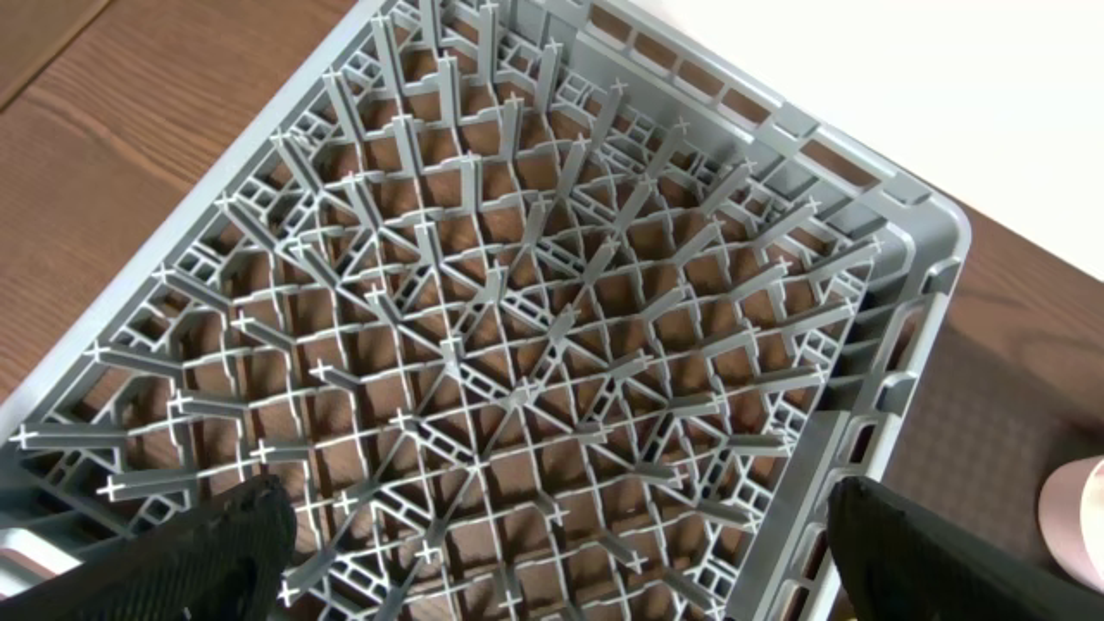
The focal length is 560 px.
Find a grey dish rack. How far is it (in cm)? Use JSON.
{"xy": [535, 294], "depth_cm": 43.6}
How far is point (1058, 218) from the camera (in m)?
0.493
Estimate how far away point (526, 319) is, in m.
0.430
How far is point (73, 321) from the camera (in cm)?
38.8
